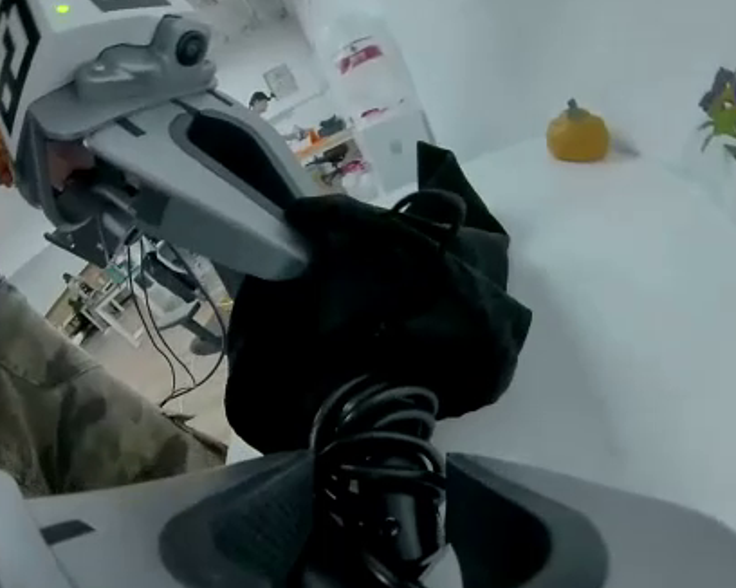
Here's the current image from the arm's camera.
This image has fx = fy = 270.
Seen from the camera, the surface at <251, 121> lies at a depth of 12.7 centimetres.
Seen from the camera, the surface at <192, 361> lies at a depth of 201.1 centimetres.
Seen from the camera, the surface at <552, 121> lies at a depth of 34.4 centimetres.
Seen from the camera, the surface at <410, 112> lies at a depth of 105.8 centimetres.
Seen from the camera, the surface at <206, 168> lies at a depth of 9.5 centimetres.
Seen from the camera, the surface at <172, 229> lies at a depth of 9.3 centimetres.
